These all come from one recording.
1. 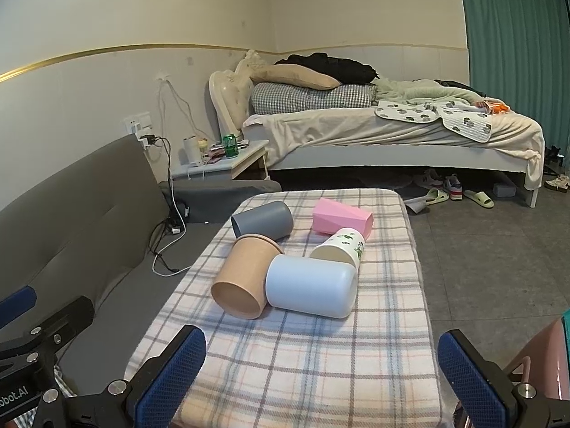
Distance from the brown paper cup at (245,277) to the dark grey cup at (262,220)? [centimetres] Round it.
17 cm.
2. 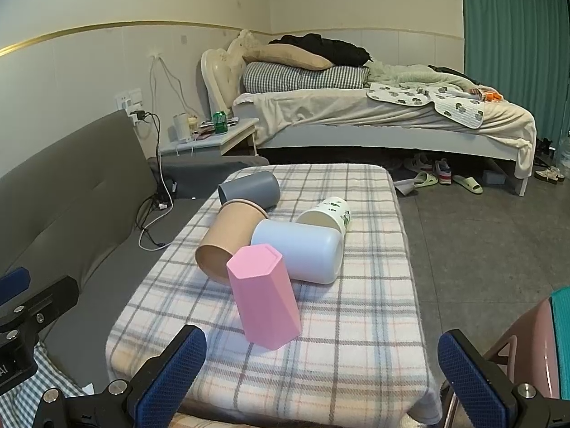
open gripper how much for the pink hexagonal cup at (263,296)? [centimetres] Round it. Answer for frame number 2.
6 cm.
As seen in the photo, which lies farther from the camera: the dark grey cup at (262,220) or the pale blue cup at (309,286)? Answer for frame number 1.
The dark grey cup.
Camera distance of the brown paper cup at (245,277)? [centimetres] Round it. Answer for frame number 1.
33 cm.
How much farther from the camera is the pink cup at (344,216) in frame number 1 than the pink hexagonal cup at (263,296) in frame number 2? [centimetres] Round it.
23 cm.
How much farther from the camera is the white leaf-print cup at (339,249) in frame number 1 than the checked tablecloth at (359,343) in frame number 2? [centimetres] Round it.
9 cm.
